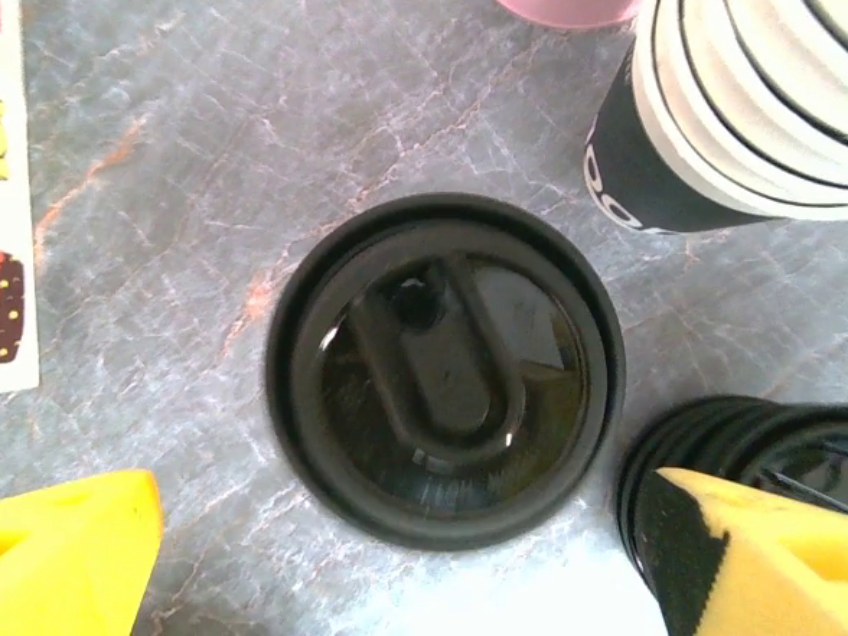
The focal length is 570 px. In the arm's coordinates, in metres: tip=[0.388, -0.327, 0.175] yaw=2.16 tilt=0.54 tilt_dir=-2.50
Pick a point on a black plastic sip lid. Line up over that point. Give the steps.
Black plastic sip lid: at (446, 355)
Where the gripper would land: (398, 456)
Gap right in the picture ≈ 0.011 m
Gap up in the picture ≈ 0.022 m
Picture right, in the arm's axes = (cos(yaw), sin(yaw)) = (cos(2.16), sin(2.16)) = (-0.556, 0.831)
Picture up, in the arm's axes = (-sin(yaw), cos(yaw)) = (-0.831, -0.556)
Move = gap right × picture right + gap up × picture up = 0.011 × (-0.556, 0.831) + 0.022 × (-0.831, -0.556) = (-0.024, -0.003) m
Target = tip + move = (0.388, -0.327) + (-0.024, -0.003) = (0.364, -0.330) m
Length of the move = √((-0.024)² + (-0.003)²) = 0.024 m
Lined up already (within 0.02 m)? 0.024 ≥ 0.02, so no
